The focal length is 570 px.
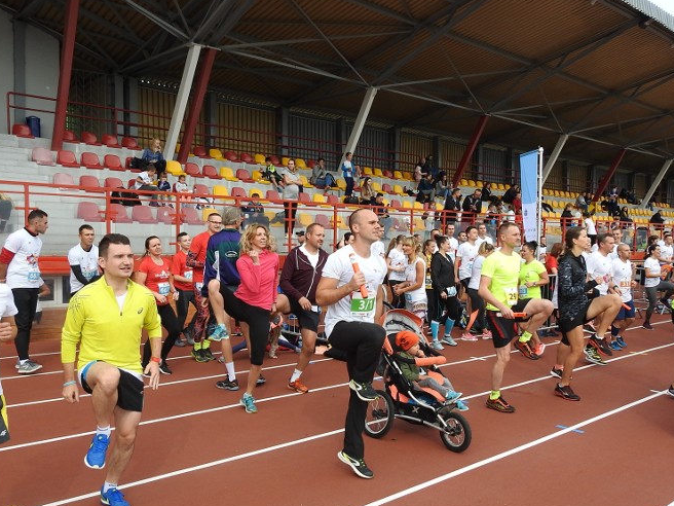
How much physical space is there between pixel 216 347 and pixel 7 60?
14397 millimetres

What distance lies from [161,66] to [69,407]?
56.1ft

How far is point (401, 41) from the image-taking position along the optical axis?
20.5m

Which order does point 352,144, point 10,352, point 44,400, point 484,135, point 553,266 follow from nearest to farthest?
point 44,400 < point 10,352 < point 553,266 < point 352,144 < point 484,135

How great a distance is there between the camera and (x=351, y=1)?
1779 cm

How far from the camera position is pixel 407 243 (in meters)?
8.88

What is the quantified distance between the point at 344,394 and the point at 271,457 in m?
2.08

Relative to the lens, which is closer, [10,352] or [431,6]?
[10,352]

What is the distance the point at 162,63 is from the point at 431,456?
18348 millimetres

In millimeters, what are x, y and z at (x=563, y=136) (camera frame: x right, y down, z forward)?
(12104, -6201, 30663)

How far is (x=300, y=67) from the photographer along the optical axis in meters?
20.7

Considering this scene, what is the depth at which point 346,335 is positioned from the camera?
4356mm

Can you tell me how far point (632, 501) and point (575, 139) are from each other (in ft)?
117

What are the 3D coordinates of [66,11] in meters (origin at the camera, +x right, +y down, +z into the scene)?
(-6.86, -6.09, 14.84)

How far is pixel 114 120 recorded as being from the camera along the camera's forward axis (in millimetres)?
20965

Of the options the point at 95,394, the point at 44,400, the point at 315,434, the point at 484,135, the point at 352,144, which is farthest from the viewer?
the point at 484,135

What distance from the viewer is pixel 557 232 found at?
19.5 meters

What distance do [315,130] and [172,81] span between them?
745cm

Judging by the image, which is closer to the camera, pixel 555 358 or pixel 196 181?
pixel 555 358

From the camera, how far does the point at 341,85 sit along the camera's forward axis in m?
24.3

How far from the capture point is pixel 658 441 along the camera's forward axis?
208 inches

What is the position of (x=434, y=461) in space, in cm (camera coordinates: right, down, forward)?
(82, 176, 472)

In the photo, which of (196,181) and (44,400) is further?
(196,181)
